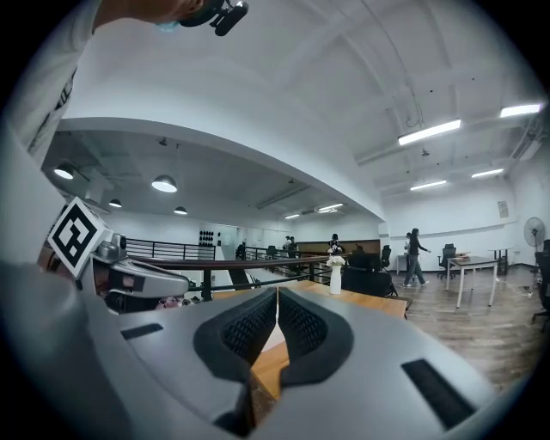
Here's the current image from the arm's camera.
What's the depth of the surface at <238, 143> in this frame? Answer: Roughly 118cm.
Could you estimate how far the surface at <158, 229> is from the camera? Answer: Roughly 468cm.
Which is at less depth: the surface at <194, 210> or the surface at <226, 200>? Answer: The surface at <194, 210>.
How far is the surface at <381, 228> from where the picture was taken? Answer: Roughly 459cm.
